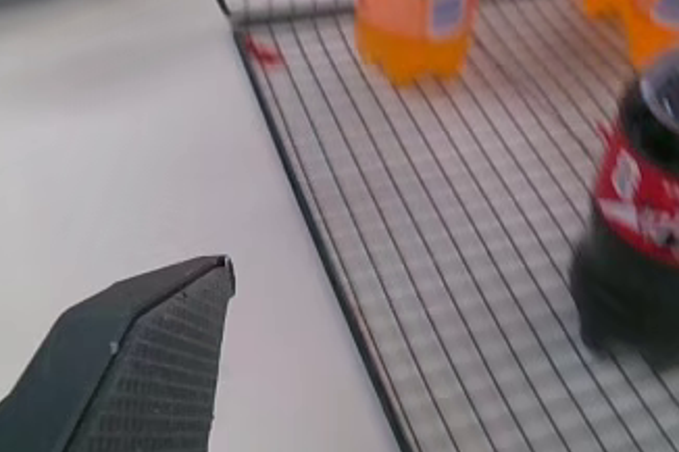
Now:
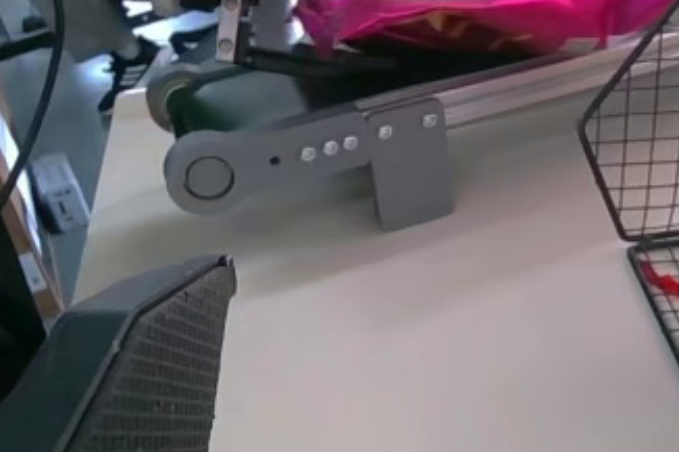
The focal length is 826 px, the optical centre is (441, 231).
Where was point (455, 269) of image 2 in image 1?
[66, 44]
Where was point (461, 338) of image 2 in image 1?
[70, 103]
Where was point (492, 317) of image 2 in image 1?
[100, 84]
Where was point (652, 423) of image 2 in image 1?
[235, 162]
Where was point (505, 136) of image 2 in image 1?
out of view
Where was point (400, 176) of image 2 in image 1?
out of view
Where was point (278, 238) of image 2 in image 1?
out of view
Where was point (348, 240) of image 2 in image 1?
out of view
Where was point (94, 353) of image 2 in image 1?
on the gripper
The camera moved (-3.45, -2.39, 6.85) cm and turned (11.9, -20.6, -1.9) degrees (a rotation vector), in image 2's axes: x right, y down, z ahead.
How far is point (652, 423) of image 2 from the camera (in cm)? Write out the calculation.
In image 1: (235, 162)
Lens distortion: small
With the camera's turn undone = (235, 162) rotated by (-11.9, 20.6, 1.9) degrees = (537, 334)
Disparity in x = 537 - 652 = -115 px
Pixels from centre = 537 - 441 = 96 px
Depth = (focal length * move right - pixels from centre * move ahead) / disparity = (826 * (-3.45) - 96 * 6.85) / (-115) = (-2849.7 - 657.6) / (-115) = -3507.3 / (-115) = 30.5 cm
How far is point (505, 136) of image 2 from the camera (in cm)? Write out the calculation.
In image 1: out of view, so can't triangulate
Depth ~ 49.5 cm
